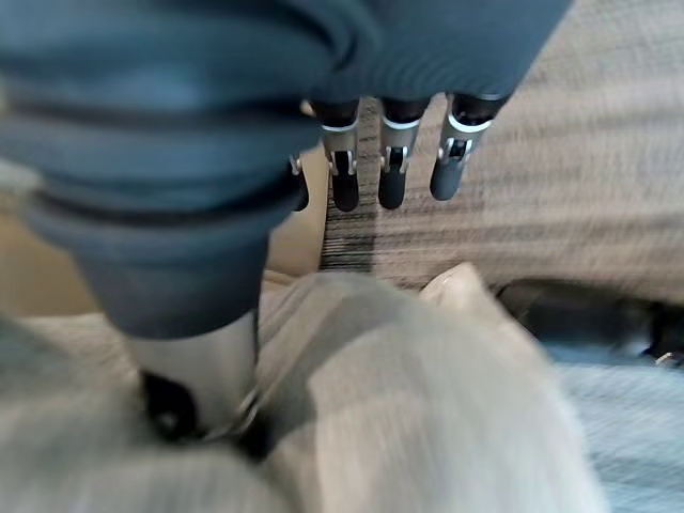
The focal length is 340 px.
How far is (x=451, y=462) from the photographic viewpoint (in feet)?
0.247

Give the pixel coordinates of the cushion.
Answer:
(428, 406)

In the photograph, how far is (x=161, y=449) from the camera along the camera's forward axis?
0.077m

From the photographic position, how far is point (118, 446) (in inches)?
2.22

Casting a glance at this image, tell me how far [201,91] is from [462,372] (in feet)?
0.311

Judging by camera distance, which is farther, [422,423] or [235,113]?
[422,423]

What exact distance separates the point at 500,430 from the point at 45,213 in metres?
0.109

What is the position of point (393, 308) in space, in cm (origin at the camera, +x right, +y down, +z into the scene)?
(2.3, 1.3, 11.9)

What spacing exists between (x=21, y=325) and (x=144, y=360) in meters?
0.026

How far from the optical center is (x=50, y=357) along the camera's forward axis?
0.067 m

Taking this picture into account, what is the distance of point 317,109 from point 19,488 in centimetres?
11.4

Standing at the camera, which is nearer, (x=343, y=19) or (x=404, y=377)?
(x=343, y=19)

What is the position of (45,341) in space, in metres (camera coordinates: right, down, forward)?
(-0.059, 0.014, 0.071)

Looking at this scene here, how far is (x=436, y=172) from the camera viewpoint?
0.498 feet

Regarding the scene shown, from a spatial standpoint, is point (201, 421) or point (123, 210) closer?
point (123, 210)

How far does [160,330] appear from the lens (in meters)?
0.074

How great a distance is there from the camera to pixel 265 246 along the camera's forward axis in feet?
0.241

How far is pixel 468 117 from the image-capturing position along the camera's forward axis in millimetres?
113
